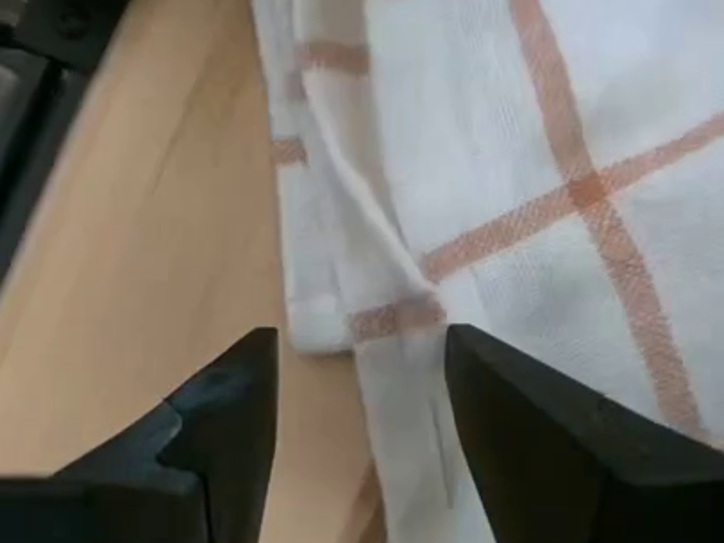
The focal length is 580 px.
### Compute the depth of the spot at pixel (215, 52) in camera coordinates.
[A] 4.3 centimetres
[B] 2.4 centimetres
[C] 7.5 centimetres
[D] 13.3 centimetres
[D] 13.3 centimetres

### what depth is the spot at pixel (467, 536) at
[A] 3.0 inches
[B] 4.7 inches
[B] 4.7 inches

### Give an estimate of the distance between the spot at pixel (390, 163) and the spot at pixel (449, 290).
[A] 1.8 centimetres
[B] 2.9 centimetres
[B] 2.9 centimetres

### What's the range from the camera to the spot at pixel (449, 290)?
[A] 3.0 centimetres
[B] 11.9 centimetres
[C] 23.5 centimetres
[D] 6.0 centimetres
[B] 11.9 centimetres

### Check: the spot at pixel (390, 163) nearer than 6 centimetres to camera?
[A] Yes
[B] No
[B] No

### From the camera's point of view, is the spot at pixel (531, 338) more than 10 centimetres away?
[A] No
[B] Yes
[B] Yes

